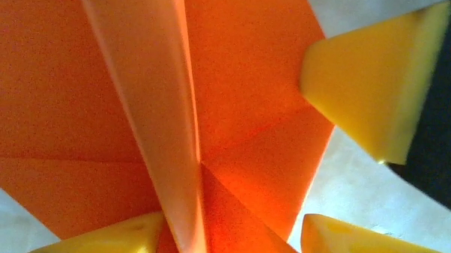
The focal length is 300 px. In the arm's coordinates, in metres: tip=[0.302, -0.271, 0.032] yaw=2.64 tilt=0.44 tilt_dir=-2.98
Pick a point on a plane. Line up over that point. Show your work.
Plane: pixel (247, 50)
Going straight down, the gripper lands at: (237, 227)
Offset right in the image ≈ 0.006 m
Offset up in the image ≈ 0.056 m
Image right, in the arm's axes = (cos(yaw), sin(yaw)) = (cos(2.64), sin(2.64)) = (-0.877, 0.481)
Image up, in the arm's axes = (-sin(yaw), cos(yaw)) = (-0.481, -0.877)
Move = offset right * image right + offset up * image up = 0.006 * (-0.877, 0.481) + 0.056 * (-0.481, -0.877) = (-0.032, -0.046) m
New position = tip + move = (0.302, -0.271) + (-0.032, -0.046) = (0.270, -0.317) m
Length of the move = sqrt((-0.032)^2 + (-0.046)^2) = 0.056 m
Lined up already (within 0.02 m)? 0.056 >= 0.02, so no
